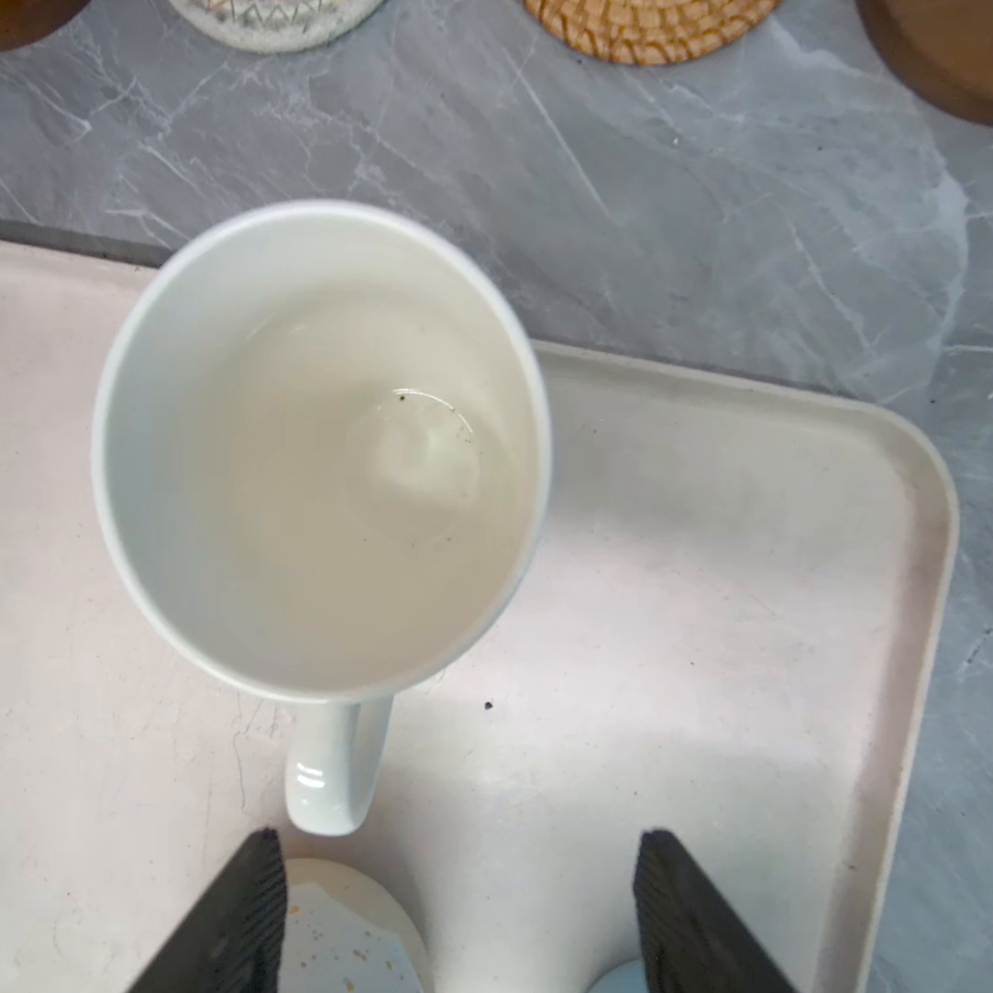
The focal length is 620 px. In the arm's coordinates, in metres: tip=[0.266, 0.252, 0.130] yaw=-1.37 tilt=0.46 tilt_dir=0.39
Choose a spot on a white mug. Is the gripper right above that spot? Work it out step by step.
White mug: pixel (292, 319)
Where the gripper would land: (496, 665)
Gap right in the image ≈ -0.041 m
Gap up in the image ≈ 0.090 m
Image right, in the arm's axes = (cos(yaw), sin(yaw)) = (cos(-1.37), sin(-1.37)) = (0.199, -0.980)
Image up, in the arm's axes = (-sin(yaw), cos(yaw)) = (0.980, 0.199)
Move = gap right × image right + gap up × image up = -0.041 × (0.199, -0.980) + 0.090 × (0.980, 0.199) = (0.080, 0.058) m
New position = tip + move = (0.266, 0.252) + (0.080, 0.058) = (0.346, 0.310) m
Distance to move = √(0.080² + 0.058²) = 0.099 m
Lined up (within 0.02 m)? 0.099 ≥ 0.02, so no
